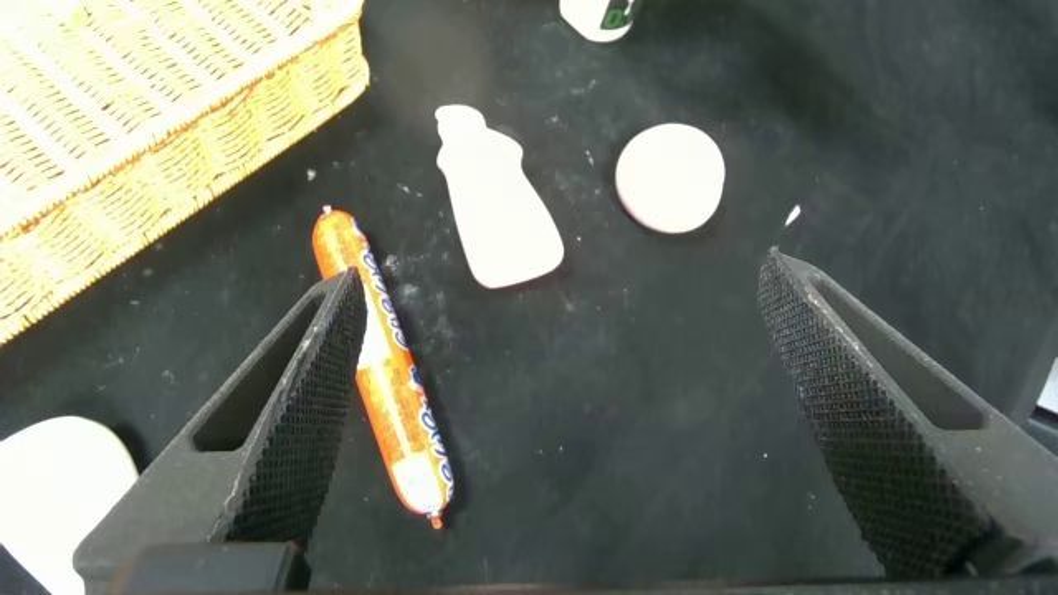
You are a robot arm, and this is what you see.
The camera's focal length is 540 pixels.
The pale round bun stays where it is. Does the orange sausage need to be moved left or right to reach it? right
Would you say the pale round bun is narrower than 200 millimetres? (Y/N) Y
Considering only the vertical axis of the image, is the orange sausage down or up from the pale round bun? down
